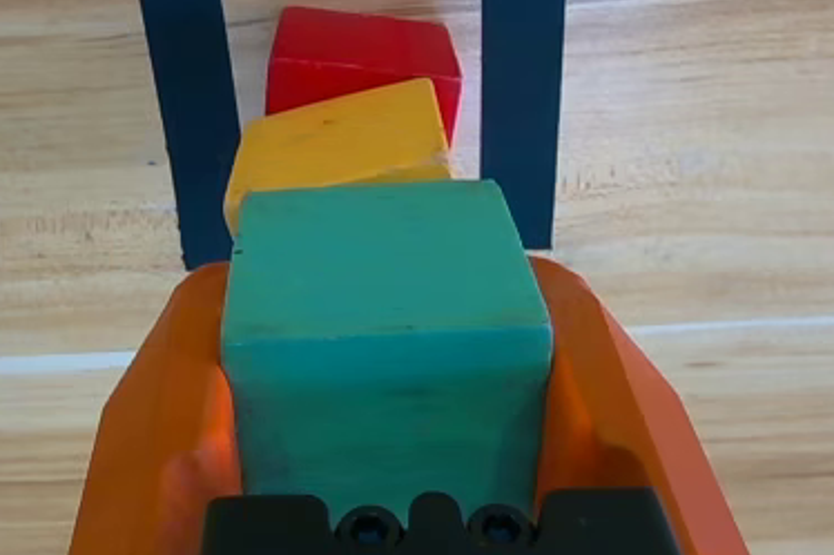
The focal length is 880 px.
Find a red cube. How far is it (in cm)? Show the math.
Location: (331, 52)
Opposite edges: (270, 55), (459, 85)
Span in pixels = sqrt((459 - 270)^2 + (85 - 55)^2) = 191 px
Physical span ≈ 3.9 cm
Distance from the camera = focal length * physical span / span in pixels = 880 * 3.9 / 191 = 18.0 cm
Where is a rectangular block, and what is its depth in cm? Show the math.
Location: (384, 313)
Opposite edges: (223, 360), (548, 341)
Span in pixels = sqrt((548 - 223)^2 + (360 - 341)^2) = 326 px
Physical span ≈ 4.0 cm
Distance from the camera = focal length * physical span / span in pixels = 880 * 4.0 / 326 = 10.8 cm
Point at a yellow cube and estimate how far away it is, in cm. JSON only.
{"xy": [371, 137], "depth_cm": 15.7}
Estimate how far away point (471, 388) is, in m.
0.112
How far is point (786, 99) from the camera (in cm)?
21.9
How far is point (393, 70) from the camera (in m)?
0.178
